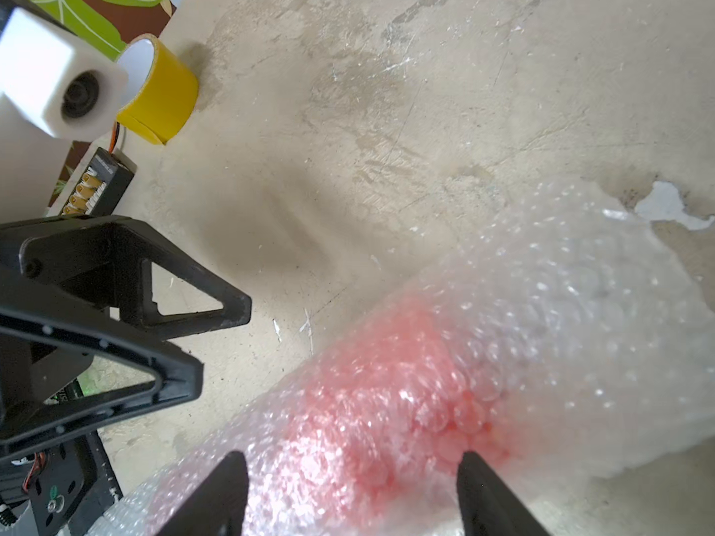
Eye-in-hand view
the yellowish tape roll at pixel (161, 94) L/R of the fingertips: left
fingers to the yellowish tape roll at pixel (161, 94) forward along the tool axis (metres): 0.32
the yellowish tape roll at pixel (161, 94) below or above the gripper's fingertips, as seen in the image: above
